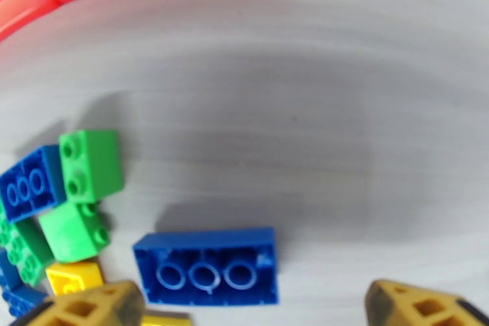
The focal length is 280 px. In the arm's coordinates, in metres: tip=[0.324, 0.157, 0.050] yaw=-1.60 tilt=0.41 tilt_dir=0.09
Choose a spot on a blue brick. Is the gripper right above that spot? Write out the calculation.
Blue brick: at (208, 277)
Where the gripper would land: (266, 273)
Error right in the picture ≈ -0.025 m
Error up in the picture ≈ -0.002 m
Picture right, in the arm's axes = (cos(yaw), sin(yaw)) = (cos(-1.60), sin(-1.60)) = (-0.029, -1.000)
Picture up, in the arm's axes = (-sin(yaw), cos(yaw)) = (1.000, -0.029)
Move = error right · picture right + error up · picture up = -0.025 · (-0.029, -1.000) + (-0.002) · (1.000, -0.029) = (-0.001, 0.025) m
Target = tip + move = (0.324, 0.157) + (-0.001, 0.025) = (0.323, 0.182) m
Length of the move = √((-0.001)² + 0.025²) = 0.025 m
Lined up (within 0.02 m)? 0.025 ≥ 0.02, so no
